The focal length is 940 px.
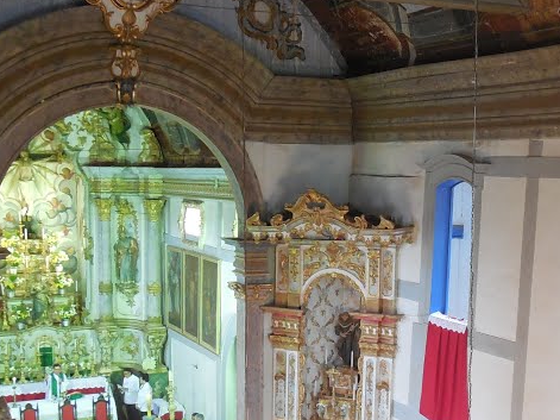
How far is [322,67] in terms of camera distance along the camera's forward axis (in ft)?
44.4

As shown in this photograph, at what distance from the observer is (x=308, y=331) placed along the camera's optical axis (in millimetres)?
13150

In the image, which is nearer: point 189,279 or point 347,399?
point 347,399

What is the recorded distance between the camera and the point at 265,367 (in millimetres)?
13230

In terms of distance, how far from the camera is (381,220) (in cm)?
1229

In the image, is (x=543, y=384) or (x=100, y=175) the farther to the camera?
(x=100, y=175)

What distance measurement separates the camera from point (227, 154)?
13.0 meters

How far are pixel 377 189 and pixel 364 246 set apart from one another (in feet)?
3.20

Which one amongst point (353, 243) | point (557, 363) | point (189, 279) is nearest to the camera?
point (557, 363)

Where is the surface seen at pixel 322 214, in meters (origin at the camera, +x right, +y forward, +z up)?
(0.58, 12.53, -0.07)

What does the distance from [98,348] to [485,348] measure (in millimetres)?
10282

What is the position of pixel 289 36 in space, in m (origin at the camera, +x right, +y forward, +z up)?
(0.15, 13.26, 2.39)

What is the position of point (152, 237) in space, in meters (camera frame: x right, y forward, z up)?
(-2.50, 19.00, -0.56)

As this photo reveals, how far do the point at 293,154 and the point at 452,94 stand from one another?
9.43ft

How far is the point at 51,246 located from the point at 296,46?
25.5ft

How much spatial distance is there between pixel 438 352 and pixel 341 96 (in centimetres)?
406

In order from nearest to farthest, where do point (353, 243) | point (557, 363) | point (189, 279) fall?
1. point (557, 363)
2. point (353, 243)
3. point (189, 279)

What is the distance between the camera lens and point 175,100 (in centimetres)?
1263

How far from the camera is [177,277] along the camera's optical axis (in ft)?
59.8

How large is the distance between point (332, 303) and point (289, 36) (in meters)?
3.78

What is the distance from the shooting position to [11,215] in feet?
60.8

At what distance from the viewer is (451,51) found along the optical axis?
36.8ft

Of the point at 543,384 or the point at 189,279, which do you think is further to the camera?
the point at 189,279
